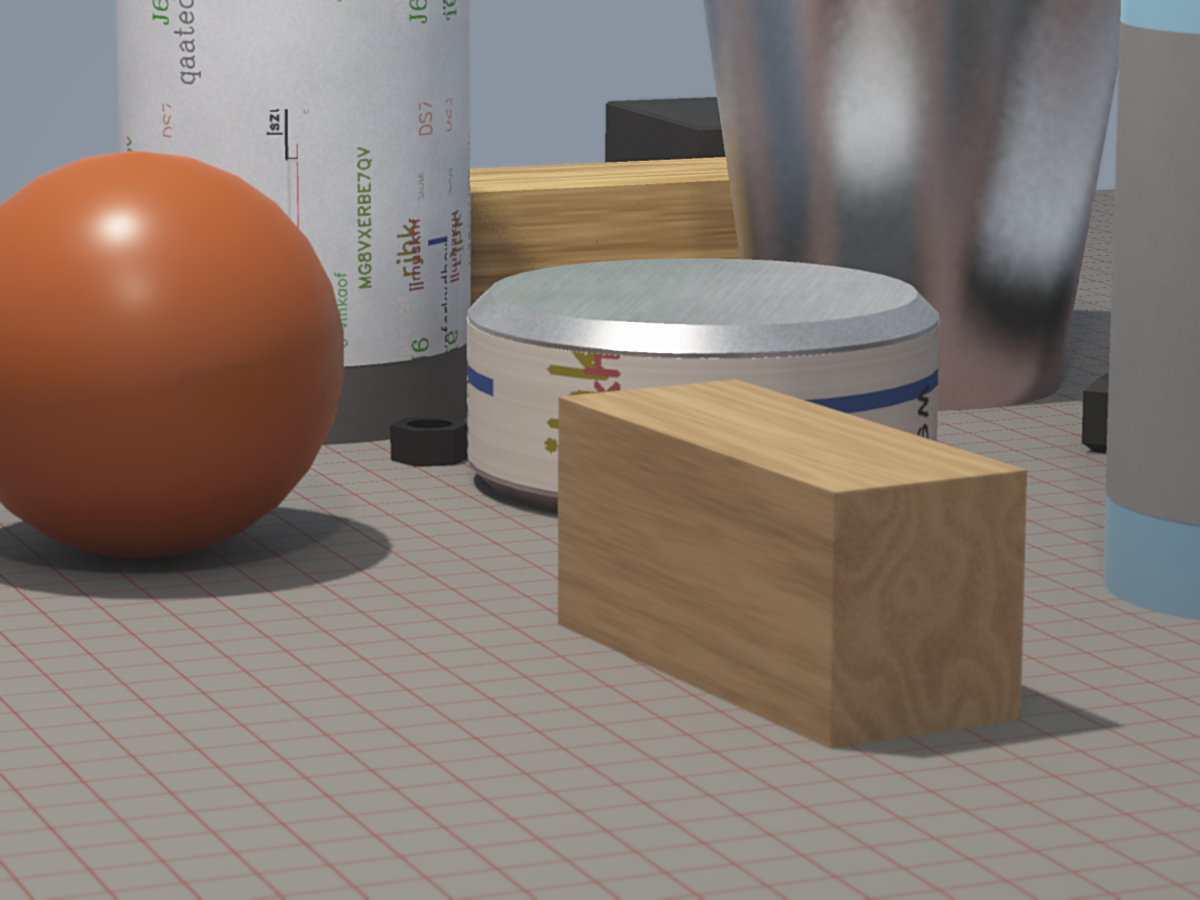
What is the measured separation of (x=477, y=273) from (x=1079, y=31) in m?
0.16

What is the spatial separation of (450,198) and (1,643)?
0.19 m

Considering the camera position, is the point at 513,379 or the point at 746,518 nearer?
the point at 746,518

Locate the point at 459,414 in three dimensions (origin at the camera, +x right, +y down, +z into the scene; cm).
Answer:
(-2.8, -0.7, 73.4)

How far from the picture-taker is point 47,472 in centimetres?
59.2

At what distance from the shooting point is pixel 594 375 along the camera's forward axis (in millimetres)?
640

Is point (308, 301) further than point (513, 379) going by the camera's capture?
No

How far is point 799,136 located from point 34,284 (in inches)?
7.90

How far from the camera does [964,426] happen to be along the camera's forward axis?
2.404 ft

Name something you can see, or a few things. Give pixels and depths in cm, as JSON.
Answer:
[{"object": "block", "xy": [794, 559], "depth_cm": 51.3}]

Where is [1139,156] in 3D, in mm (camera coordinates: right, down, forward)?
(83, -45, 578)

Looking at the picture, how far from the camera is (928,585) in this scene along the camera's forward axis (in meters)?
0.51

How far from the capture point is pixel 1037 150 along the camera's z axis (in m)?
0.74

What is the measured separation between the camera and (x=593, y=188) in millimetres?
831

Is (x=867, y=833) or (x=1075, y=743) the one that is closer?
(x=867, y=833)

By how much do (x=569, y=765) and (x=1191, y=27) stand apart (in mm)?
155

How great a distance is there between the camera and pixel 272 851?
464 millimetres

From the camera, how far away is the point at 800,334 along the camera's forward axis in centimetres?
63.9
